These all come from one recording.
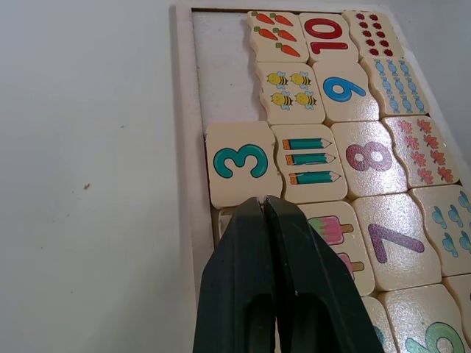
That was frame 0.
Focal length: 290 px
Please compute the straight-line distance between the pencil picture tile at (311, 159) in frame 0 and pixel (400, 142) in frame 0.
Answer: 5 cm
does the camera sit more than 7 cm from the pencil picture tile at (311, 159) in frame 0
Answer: yes
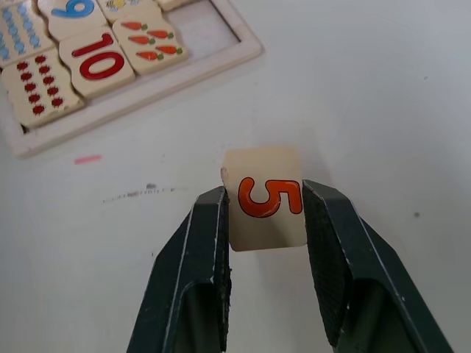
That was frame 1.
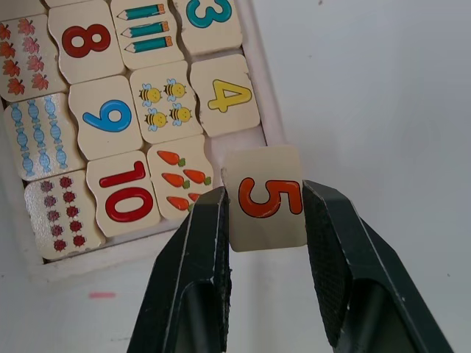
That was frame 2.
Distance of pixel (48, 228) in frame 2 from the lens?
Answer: 13 cm
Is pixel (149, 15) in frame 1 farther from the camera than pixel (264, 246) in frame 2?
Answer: yes
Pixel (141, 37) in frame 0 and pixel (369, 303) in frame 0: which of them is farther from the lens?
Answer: pixel (141, 37) in frame 0
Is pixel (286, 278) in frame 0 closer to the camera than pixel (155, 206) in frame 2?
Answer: yes
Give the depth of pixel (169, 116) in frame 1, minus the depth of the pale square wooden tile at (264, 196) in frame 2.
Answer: 4 cm
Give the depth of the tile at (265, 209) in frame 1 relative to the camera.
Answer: 9 cm
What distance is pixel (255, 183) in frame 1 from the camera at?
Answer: 10 cm
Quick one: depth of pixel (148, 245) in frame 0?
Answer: 10 cm
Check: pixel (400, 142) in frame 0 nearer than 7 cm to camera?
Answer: no
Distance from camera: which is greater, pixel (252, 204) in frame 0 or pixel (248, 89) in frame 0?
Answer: pixel (248, 89) in frame 0
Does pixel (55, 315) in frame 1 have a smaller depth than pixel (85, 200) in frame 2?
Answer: yes
